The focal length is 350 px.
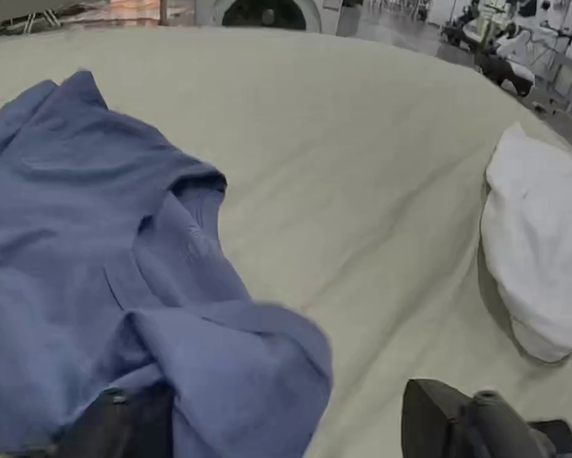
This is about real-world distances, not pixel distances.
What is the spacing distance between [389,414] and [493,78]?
4297 millimetres

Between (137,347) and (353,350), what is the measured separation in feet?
0.40

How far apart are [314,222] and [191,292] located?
118 millimetres

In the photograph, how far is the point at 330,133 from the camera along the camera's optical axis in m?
0.39

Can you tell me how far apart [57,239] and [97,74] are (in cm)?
39.7

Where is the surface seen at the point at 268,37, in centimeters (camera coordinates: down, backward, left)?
(-44.1, -72.9, 4.4)

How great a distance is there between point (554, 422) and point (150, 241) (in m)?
0.29

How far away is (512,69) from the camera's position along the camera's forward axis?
10.272 ft

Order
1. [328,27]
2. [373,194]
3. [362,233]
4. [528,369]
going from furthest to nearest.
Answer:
[328,27] → [373,194] → [362,233] → [528,369]

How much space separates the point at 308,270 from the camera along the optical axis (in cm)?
24.0

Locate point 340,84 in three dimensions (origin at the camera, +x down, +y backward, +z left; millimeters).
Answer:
(-232, -525, -85)

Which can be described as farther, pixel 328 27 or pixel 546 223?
pixel 328 27

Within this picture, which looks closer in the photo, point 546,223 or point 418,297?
point 418,297

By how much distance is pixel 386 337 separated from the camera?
20.6cm

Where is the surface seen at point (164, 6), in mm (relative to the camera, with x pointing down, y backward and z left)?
(-895, -1175, 499)

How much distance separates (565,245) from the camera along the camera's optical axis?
25.4cm

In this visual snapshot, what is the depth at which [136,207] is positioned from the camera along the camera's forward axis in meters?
0.24

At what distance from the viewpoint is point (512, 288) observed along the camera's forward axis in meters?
0.22

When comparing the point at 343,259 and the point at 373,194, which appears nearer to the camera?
the point at 343,259

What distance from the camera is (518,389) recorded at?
7.12 inches

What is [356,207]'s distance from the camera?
0.29 meters

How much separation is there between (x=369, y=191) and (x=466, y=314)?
142 millimetres

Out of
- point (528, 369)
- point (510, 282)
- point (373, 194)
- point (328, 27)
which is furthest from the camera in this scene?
point (328, 27)
